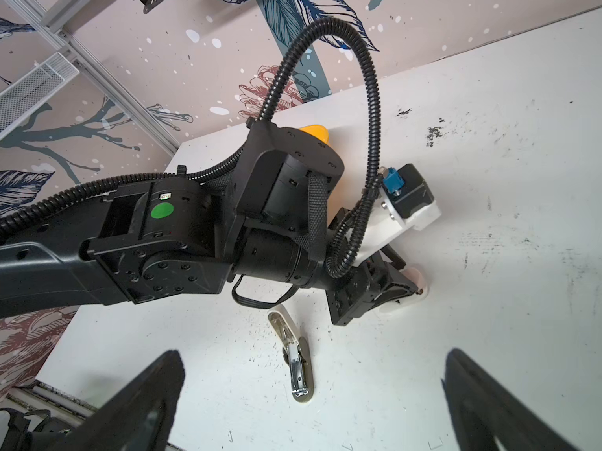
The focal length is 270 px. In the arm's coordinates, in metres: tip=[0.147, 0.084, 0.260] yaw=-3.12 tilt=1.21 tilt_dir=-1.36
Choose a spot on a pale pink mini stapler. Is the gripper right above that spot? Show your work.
Pale pink mini stapler: at (416, 278)
Spot straight below the gripper: (422, 415)
Error right in the image ≈ 0.030 m, after correcting for the viewing angle (in raw pixels, the point is left of the landing spot)
Error up in the image ≈ 0.120 m
Image right, in the arm's axes = (cos(yaw), sin(yaw)) = (cos(-3.12), sin(-3.12)) = (-1.000, -0.022)
Image up, in the arm's axes = (-sin(yaw), cos(yaw)) = (0.022, -1.000)
Move = error right * image right + error up * image up = 0.030 * (-1.000, -0.022) + 0.120 * (0.022, -1.000) = (-0.027, -0.121) m
Goal = tip + move = (0.147, 0.084) + (-0.027, -0.121) = (0.120, -0.037) m
Length of the move = sqrt((-0.027)^2 + (-0.121)^2) = 0.124 m
Lined up (within 0.02 m)? 0.124 >= 0.02, so no
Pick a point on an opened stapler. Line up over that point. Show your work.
Opened stapler: at (297, 363)
Spot straight below the gripper: (422, 415)
Error right in the image ≈ -0.133 m
Error up in the image ≈ 0.054 m
Image right, in the arm's axes = (cos(yaw), sin(yaw)) = (cos(-3.12), sin(-3.12)) = (-1.000, -0.022)
Image up, in the arm's axes = (-sin(yaw), cos(yaw)) = (0.022, -1.000)
Move = error right * image right + error up * image up = -0.133 * (-1.000, -0.022) + 0.054 * (0.022, -1.000) = (0.134, -0.051) m
Goal = tip + move = (0.147, 0.084) + (0.134, -0.051) = (0.281, 0.033) m
Length of the move = sqrt(0.134^2 + (-0.051)^2) = 0.143 m
Lined up to begin with (within 0.02 m)? 0.143 >= 0.02, so no
